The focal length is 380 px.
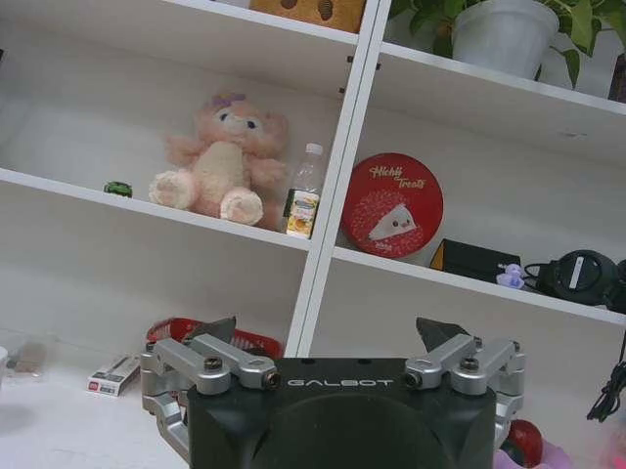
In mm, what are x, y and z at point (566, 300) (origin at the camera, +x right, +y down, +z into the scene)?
(469, 115, 689)

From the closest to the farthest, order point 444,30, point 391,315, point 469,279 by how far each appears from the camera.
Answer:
point 469,279, point 444,30, point 391,315

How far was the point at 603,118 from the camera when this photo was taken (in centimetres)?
66.6

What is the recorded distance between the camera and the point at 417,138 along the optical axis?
0.86 m

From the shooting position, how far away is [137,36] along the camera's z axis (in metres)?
0.77

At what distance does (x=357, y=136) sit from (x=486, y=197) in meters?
0.41

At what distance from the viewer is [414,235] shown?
0.79m

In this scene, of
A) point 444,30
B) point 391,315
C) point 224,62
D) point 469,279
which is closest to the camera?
point 469,279

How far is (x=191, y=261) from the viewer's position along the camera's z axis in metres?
0.86

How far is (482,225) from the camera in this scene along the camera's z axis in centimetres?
86.9

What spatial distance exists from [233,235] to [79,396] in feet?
1.35

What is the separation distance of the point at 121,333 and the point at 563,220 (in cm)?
103.9

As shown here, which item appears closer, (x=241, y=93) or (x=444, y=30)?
(x=444, y=30)

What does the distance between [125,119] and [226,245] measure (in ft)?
1.19

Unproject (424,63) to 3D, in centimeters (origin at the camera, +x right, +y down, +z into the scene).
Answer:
(19.2, -28.9, 62.8)

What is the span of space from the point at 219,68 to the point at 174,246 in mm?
407

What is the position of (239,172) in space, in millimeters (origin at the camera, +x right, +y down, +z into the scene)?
(-136, -127, 746)

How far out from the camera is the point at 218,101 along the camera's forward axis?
79.3 centimetres

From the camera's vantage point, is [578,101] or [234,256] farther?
[234,256]

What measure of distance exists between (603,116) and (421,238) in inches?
14.88

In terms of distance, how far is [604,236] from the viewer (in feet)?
2.87

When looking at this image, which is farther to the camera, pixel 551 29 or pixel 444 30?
pixel 444 30

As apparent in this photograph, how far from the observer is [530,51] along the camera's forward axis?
0.66m
